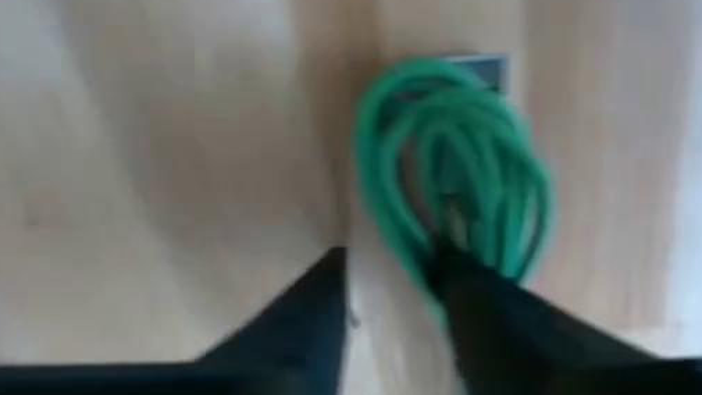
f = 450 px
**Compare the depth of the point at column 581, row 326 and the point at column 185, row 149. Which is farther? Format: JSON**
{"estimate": "point at column 185, row 149"}

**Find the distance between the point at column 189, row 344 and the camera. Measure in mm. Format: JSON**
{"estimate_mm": 121}

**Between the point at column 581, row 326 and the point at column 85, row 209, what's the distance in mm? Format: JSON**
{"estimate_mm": 100}

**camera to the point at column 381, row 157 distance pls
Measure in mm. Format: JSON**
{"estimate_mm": 91}

